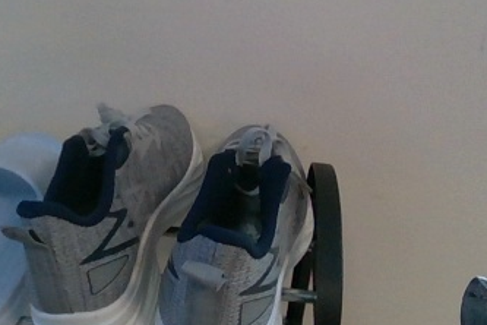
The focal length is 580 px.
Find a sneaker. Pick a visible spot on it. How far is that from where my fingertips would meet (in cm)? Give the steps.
Where the fingertips would meet: at (218, 293), depth ≈ 10.0 cm
Sneaker: at (220, 290), depth ≈ 32.1 cm
Forward = object depth − fingertip depth = 32.1 − 10.0 = 22.1 cm
Right of the fingertips ≈ 1.8 cm
Down from the fingertips ≈ 4.8 cm
Distance = √(forward² + right² + down²) = √(22.1² + 1.8² + 4.8²) = 22.7 cm
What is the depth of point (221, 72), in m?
0.51
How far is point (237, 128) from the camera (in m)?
0.53
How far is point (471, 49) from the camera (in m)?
0.47
